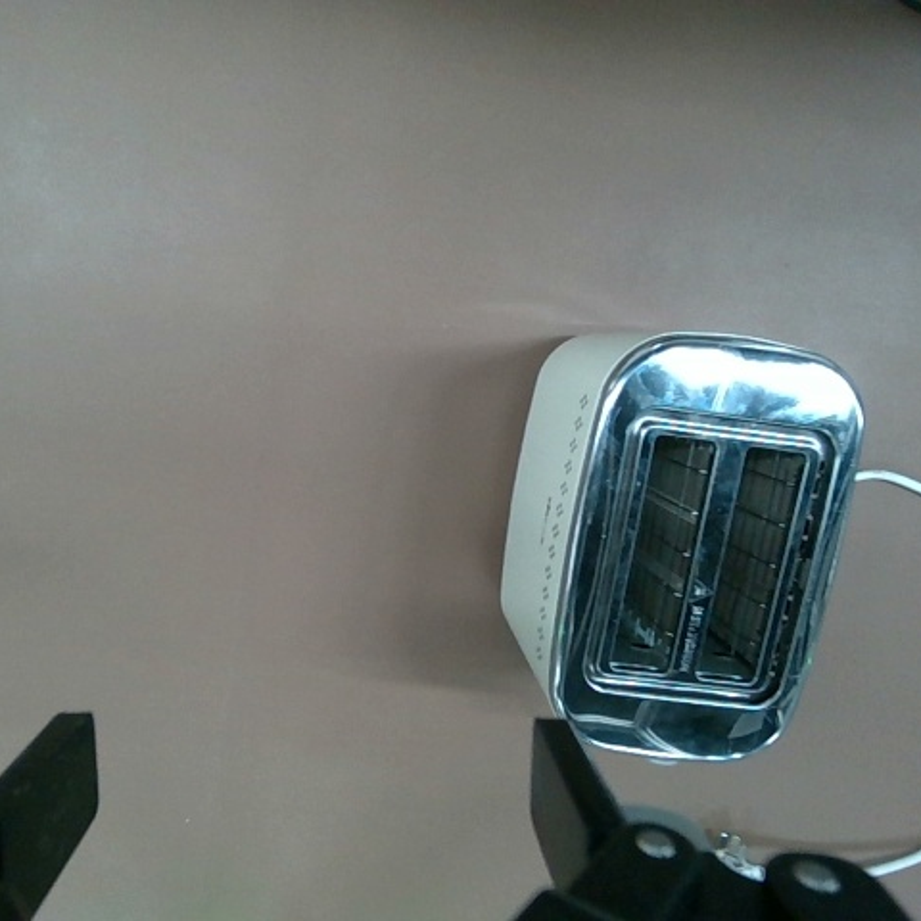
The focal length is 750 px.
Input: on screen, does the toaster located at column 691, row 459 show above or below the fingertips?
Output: In the photo, the toaster located at column 691, row 459 is above the fingertips.
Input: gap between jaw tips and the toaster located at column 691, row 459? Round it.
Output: 33 cm away.
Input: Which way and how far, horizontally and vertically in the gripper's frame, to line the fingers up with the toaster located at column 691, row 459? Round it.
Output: It's 20 cm right and 3 cm up.
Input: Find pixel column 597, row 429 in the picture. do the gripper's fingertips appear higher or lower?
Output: The gripper's fingertips are lower in the picture.
